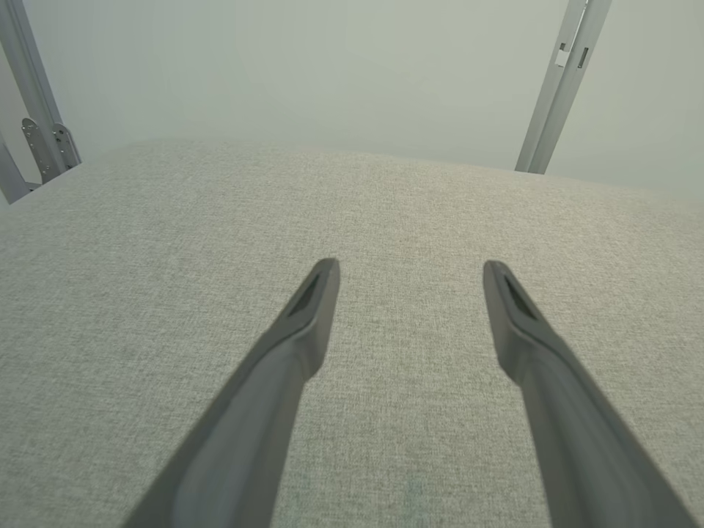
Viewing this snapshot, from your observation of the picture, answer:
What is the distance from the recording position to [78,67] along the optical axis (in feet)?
2.358

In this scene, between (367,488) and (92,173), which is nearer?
(367,488)

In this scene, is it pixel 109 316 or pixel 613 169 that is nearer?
pixel 109 316

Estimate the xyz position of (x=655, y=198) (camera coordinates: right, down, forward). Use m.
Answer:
(0.387, -0.084, 0.404)

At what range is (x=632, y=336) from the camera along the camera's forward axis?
214mm

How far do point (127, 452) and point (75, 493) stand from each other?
0.022m

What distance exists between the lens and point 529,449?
0.167 metres

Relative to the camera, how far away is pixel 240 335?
0.695ft

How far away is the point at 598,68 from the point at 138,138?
3.099 ft

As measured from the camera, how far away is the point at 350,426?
0.176 metres

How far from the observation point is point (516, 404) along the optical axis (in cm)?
18.2

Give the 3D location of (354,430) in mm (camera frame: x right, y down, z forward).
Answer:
(2, 81, 175)

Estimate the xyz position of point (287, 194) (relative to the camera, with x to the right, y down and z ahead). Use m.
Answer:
(-0.058, -0.064, 0.334)

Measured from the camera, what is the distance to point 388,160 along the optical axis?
42.7 centimetres

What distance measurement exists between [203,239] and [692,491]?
0.330m

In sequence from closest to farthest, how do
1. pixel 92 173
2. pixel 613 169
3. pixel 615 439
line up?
pixel 615 439, pixel 92 173, pixel 613 169

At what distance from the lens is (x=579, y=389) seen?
62mm

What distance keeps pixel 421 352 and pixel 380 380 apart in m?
0.030

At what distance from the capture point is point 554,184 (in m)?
0.411

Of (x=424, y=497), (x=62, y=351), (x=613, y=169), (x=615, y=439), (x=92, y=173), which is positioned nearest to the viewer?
(x=615, y=439)

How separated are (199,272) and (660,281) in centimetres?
34.9

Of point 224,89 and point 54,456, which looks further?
point 224,89

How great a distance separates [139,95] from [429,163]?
63.8 centimetres
